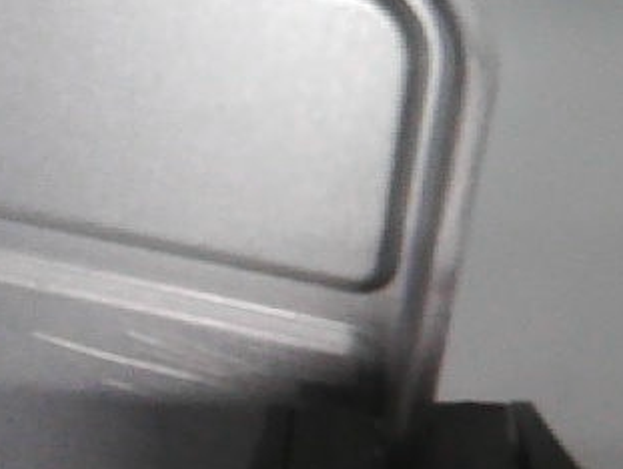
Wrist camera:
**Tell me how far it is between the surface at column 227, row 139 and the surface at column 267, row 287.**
1.9 cm

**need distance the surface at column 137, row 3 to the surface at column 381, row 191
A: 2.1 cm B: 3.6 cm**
B

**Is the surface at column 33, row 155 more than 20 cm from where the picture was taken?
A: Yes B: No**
B

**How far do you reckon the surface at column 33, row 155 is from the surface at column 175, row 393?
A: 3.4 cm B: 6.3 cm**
A

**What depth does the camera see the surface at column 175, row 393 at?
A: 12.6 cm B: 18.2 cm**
A

